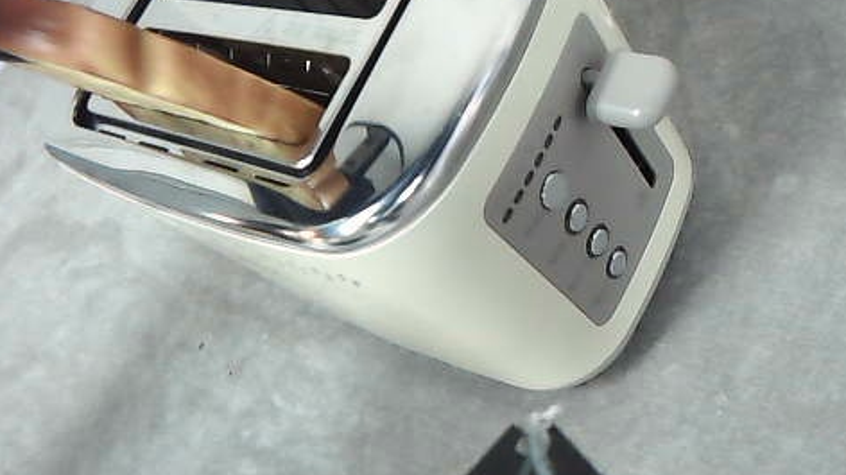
(1) Is the right half of the image free of the grey button at pixel (619,262)?
[A] no
[B] yes
Solution: [A]
(2) If the aim is to nudge the toaster so it ends up further from the grey button at pixel (619,262), should the gripper contact the toaster on its right or left side from the camera's perspective?
[A] left
[B] right
Solution: [B]
